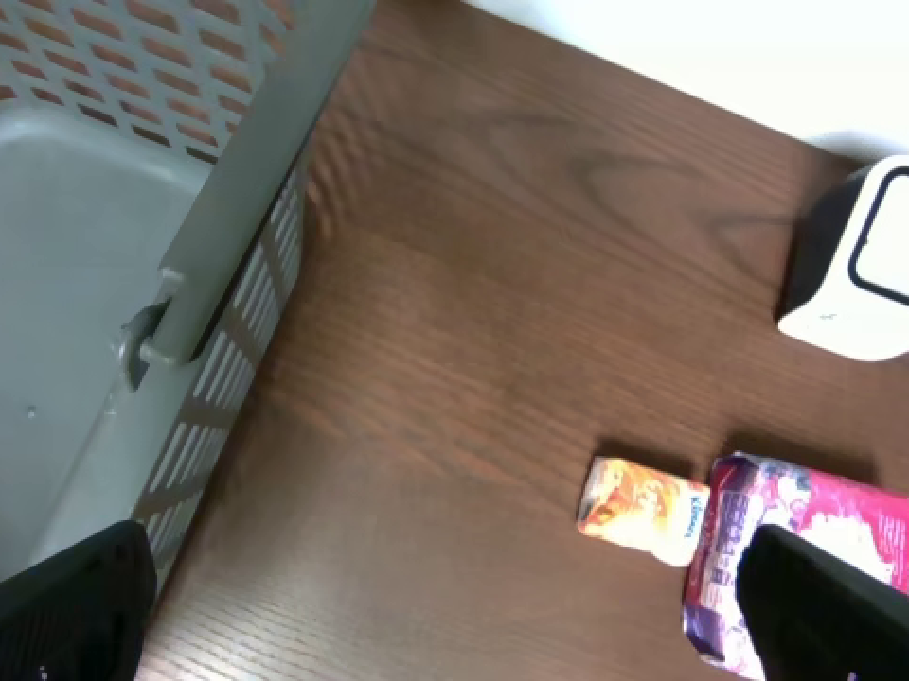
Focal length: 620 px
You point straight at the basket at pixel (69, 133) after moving 24 centimetres to the left and 2 centimetres up.
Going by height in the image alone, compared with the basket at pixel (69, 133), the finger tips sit lower.
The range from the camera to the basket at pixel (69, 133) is 40 centimetres.
